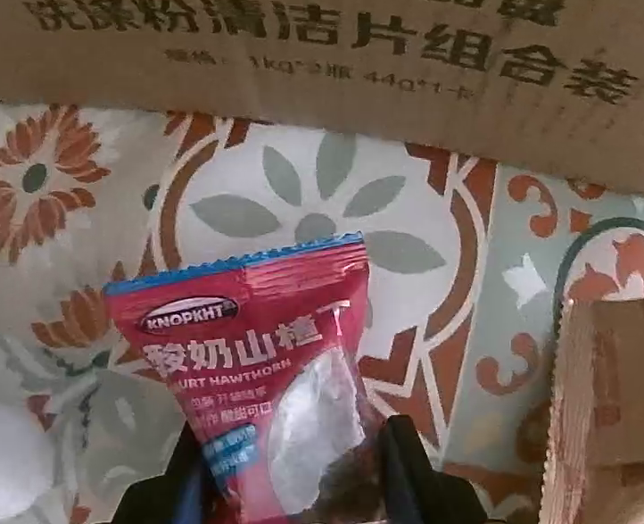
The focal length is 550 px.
[INFO] camera depth of the surface at (470, 148) (millimeters): 144
[INFO] dist the surface at (206, 183) to the surface at (472, 203) (millimeters): 75
[INFO] Euclidean the surface at (275, 324)–the surface at (470, 148) (millimeters): 76
[INFO] dist the surface at (12, 69) to the surface at (181, 197) (millimeters): 67
[INFO] depth diff the surface at (472, 203) - the surface at (275, 324) (millimeters): 41
